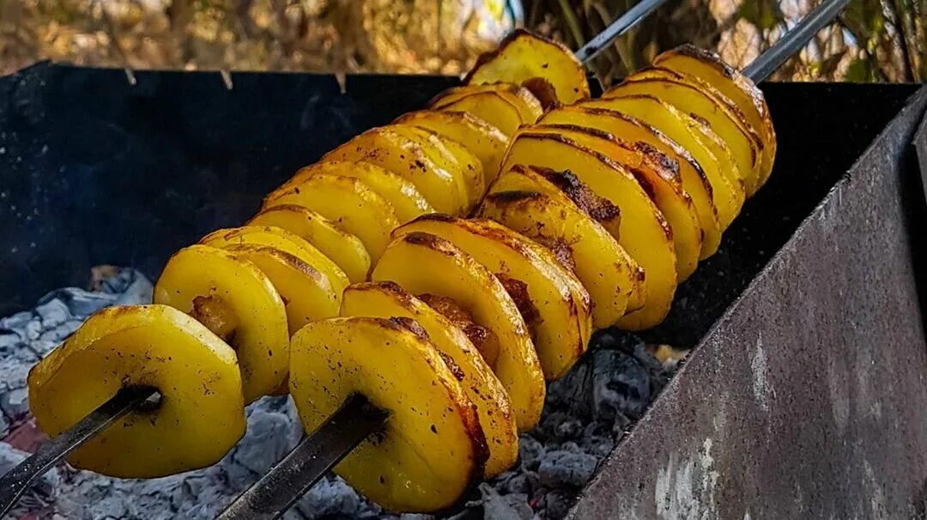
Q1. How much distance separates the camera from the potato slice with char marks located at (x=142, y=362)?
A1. 16.8 in

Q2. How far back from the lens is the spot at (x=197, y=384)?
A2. 16.9 in

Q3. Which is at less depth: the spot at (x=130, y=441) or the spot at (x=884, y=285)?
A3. the spot at (x=130, y=441)

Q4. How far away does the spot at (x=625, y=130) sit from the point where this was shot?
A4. 21.3 in

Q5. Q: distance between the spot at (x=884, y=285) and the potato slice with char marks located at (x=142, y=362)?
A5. 12.4 in

